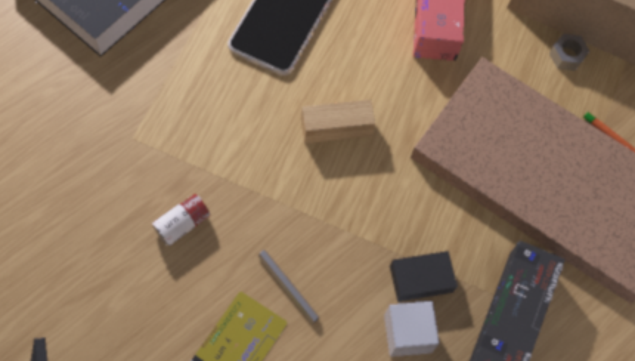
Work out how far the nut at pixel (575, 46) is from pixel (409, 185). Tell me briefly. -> About 23.6cm.
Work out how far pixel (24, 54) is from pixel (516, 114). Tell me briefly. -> It comes to 50.0cm.
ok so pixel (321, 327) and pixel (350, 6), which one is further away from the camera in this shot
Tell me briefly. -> Pixel (350, 6), it's more distant.
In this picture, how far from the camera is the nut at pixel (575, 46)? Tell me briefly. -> It's about 98.0cm away.
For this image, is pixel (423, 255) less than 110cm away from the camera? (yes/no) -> Yes.
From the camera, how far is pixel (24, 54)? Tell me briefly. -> Its depth is about 94.7cm.
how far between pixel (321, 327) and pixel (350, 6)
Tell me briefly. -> The distance is about 34.8cm.
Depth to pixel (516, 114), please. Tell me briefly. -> Approximately 92.6cm.
